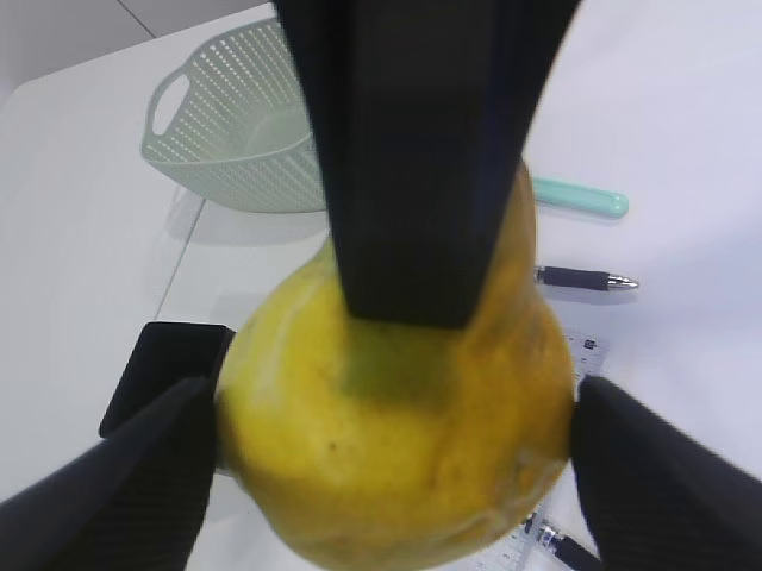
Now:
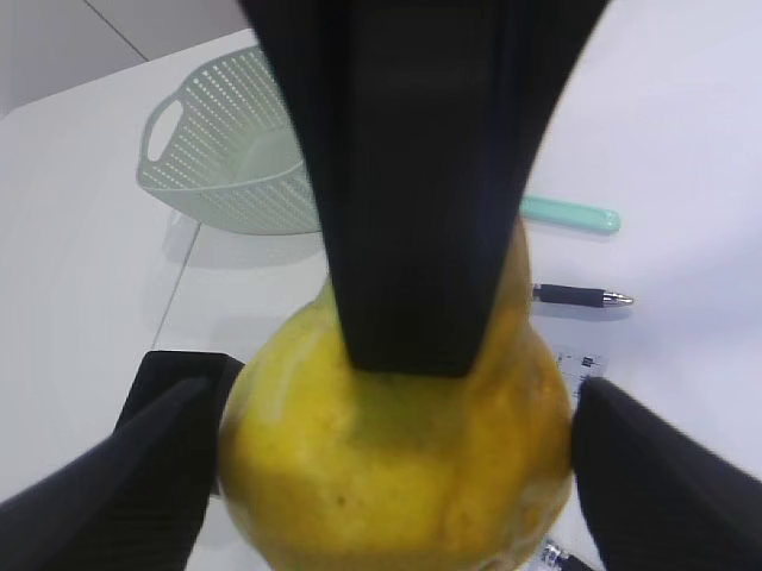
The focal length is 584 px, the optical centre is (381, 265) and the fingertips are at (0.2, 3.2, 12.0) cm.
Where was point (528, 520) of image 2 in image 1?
[523, 480]
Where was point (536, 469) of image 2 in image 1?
[533, 429]
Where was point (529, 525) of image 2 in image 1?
[524, 485]
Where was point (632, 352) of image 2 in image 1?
[635, 336]
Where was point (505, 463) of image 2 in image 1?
[501, 418]
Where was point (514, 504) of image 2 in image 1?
[509, 462]
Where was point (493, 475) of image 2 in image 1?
[488, 429]
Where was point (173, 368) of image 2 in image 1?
[171, 336]
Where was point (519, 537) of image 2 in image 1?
[513, 496]
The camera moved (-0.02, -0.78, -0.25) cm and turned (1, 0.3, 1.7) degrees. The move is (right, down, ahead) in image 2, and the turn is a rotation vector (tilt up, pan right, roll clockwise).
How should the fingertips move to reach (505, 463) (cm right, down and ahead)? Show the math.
In image 1: (501, 418)
Lens distortion: small
With the camera's turn undone = (501, 418) rotated by (-1, -0.3, -1.7) degrees = (503, 425)
Disparity in y = 425 - 463 = -38 px
Pixels from centre = 425 - 265 = 160 px
Depth = (focal length · move down - pixels from centre · move ahead) / disparity = (584 · (-0.78) - 160 · (-0.25)) / (-38) = (-455.52 - (-40)) / (-38) = -415.52 / (-38) = 10.9 cm
Right of the camera = (x - centre x) · depth / focal length = (505 - 381) · 10.9 / 584 = 2.3 cm
Down from the camera = (y - centre y) · depth / focal length = (463 - 265) · 10.9 / 584 = 3.7 cm
Offset = (right, down, depth) - fingertips = (2.3, 3.7, 10.9) - (0.2, 3.2, 12.0) = (2.1, 0.5, -1.1) cm
If I closed now, would that point be between the fingertips? maybe
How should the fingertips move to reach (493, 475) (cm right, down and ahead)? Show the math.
In image 1: (488, 429)
Lens distortion: small
With the camera's turn undone = (488, 429) rotated by (-1, -0.3, -1.7) degrees = (490, 437)
Disparity in y = 437 - 475 = -38 px
Pixels from centre = 437 - 265 = 172 px
Depth = (focal length · move down - pixels from centre · move ahead) / disparity = (584 · (-0.78) - 172 · (-0.25)) / (-38) = (-455.52 - (-43)) / (-38) = -412.52 / (-38) = 10.9 cm
Right of the camera = (x - centre x) · depth / focal length = (493 - 381) · 10.9 / 584 = 2.1 cm
Down from the camera = (y - centre y) · depth / focal length = (475 - 265) · 10.9 / 584 = 3.9 cm
Offset = (right, down, depth) - fingertips = (2.1, 3.9, 10.9) - (0.2, 3.2, 12.0) = (1.9, 0.7, -1.1) cm
If I closed now, would that point be between the fingertips? yes
